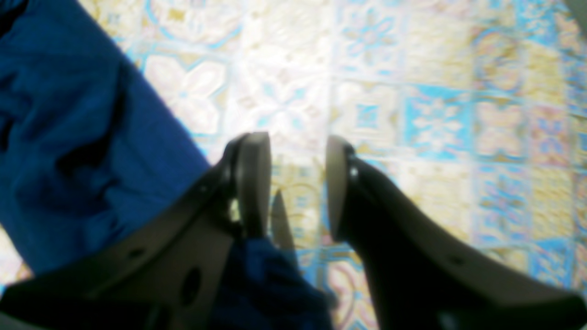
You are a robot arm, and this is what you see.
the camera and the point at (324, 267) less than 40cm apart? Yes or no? yes
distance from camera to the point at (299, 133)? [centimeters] about 24.1cm
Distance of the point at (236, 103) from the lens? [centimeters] about 22.9cm
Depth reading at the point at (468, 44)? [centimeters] about 30.4cm
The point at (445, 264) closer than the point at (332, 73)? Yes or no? yes
